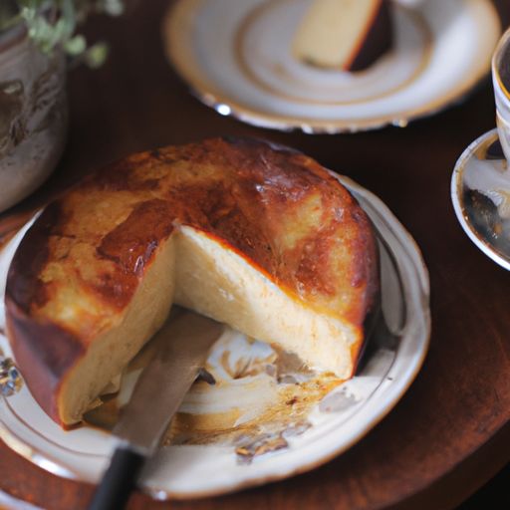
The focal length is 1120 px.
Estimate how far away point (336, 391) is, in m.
0.50
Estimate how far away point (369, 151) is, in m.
0.62
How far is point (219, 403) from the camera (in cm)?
51.3
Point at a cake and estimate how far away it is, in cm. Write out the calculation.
Pixel: (190, 258)
Opposite edges: (5, 303), (370, 228)
Span in pixels = √((370 − 5)² + (303 − 228)²) = 373 px
True span ≈ 17.5 cm
Distance from the camera = focal length × true span / span in pixels = 1120 × 17.5 / 373 = 52.5 cm
